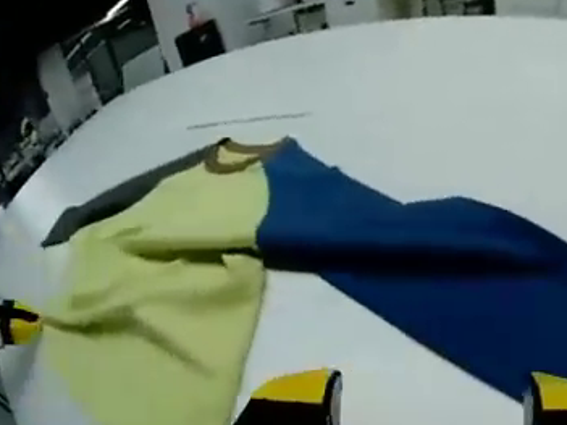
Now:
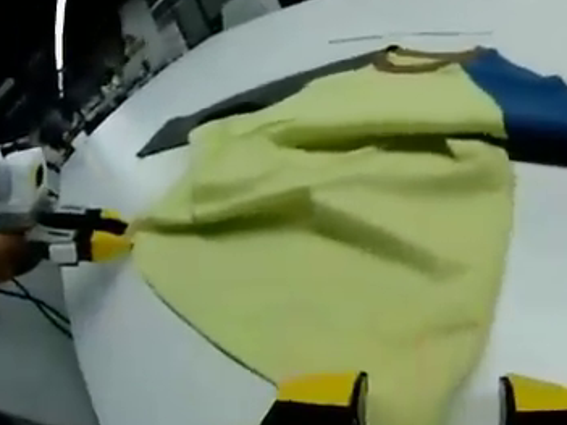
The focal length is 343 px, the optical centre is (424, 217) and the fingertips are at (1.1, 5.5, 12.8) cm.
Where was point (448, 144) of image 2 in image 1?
[223, 258]
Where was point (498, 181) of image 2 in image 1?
[251, 294]
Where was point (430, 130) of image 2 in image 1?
[211, 246]
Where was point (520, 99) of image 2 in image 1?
[288, 203]
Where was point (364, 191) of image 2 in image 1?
[165, 306]
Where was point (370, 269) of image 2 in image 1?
[169, 370]
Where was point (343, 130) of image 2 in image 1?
[161, 244]
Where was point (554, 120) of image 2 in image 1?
[298, 231]
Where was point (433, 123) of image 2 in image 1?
[213, 240]
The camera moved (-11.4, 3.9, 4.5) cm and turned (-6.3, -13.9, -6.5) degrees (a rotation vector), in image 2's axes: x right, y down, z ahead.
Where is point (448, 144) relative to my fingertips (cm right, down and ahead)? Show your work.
Match in image 1: (223, 258)
Lens distortion: too large to triangulate
Depth by eye ≈ 22.3 cm
Right of the camera = (x − centre x) × depth / focal length = (448 − 424) × 22.3 / 343 = 1.6 cm
Down from the camera = (y − centre y) × depth / focal length = (144 − 217) × 22.3 / 343 = -4.7 cm
Offset = (right, down, depth) − fingertips = (1.6, -4.7, 22.3) − (1.1, 5.5, 12.8) = (0.5, -10.2, 9.5) cm
If I closed now, would that point be between the fingertips? no
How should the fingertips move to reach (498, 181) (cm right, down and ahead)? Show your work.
Match in image 1: (251, 294)
Lens distortion: too large to triangulate
Depth by eye ≈ 19.6 cm
Right of the camera = (x − centre x) × depth / focal length = (498 − 424) × 19.6 / 343 = 4.2 cm
Down from the camera = (y − centre y) × depth / focal length = (181 − 217) × 19.6 / 343 = -2.1 cm
Offset = (right, down, depth) − fingertips = (4.2, -2.1, 19.6) − (1.1, 5.5, 12.8) = (3.1, -7.6, 6.8) cm
If I closed now, would that point be between the fingertips? no
